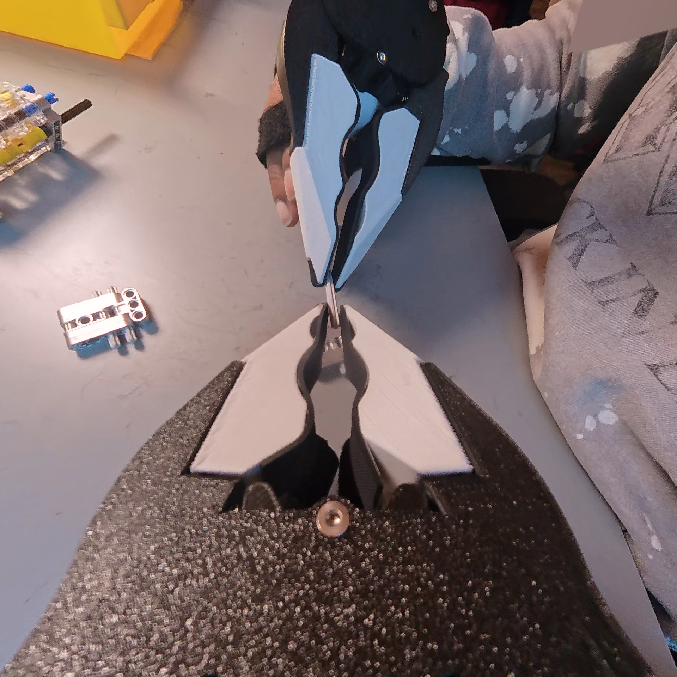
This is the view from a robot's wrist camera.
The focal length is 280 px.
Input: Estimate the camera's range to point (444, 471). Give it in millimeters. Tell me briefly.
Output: Maybe 64 millimeters.
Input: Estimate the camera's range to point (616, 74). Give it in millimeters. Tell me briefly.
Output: Maybe 225 millimeters.
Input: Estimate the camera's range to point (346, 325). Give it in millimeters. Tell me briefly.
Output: Maybe 122 millimeters.
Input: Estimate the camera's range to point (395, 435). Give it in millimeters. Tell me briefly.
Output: Maybe 72 millimeters.
